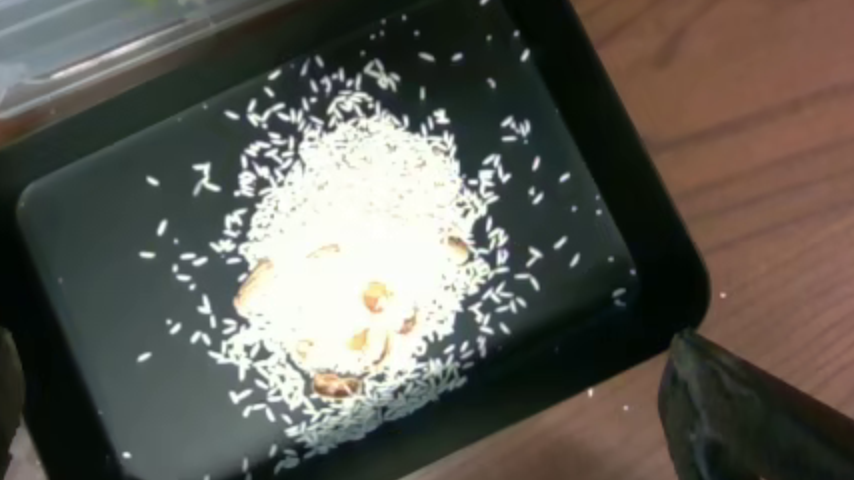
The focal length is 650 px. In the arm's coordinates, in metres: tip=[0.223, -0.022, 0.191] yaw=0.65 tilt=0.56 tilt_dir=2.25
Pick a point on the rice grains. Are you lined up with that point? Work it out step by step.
Rice grains: pixel (349, 265)
Spot straight below the gripper: (342, 285)
Gap right in the picture ≈ 0.003 m
Gap up in the picture ≈ 0.009 m
Picture right, in the arm's axes = (cos(yaw), sin(yaw)) = (cos(0.65), sin(0.65)) = (0.796, 0.605)
Picture up, in the arm's axes = (-sin(yaw), cos(yaw)) = (-0.605, 0.796)
Move = gap right × picture right + gap up × picture up = 0.003 × (0.796, 0.605) + 0.009 × (-0.605, 0.796) = (-0.003, 0.009) m
Goal = tip + move = (0.223, -0.022) + (-0.003, 0.009) = (0.220, -0.013) m
Distance to move = √((-0.003)² + 0.009²) = 0.009 m
Lined up (within 0.02 m)? 0.009 < 0.02, so yes
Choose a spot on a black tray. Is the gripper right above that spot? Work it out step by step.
Black tray: pixel (639, 223)
Spot straight below the gripper: (342, 285)
Gap right in the picture ≈ 0.129 m
Gap up in the picture ≈ 0.028 m
Picture right, in the arm's axes = (cos(yaw), sin(yaw)) = (cos(0.65), sin(0.65)) = (0.796, 0.605)
Picture up, in the arm's axes = (-sin(yaw), cos(yaw)) = (-0.605, 0.796)
Move = gap right × picture right + gap up × picture up = 0.129 × (0.796, 0.605) + 0.028 × (-0.605, 0.796) = (0.086, 0.100) m
Goal = tip + move = (0.223, -0.022) + (0.086, 0.100) = (0.309, 0.078) m
Distance to move = √(0.086² + 0.100²) = 0.132 m
Lined up (within 0.02 m)? 0.132 ≥ 0.02, so no
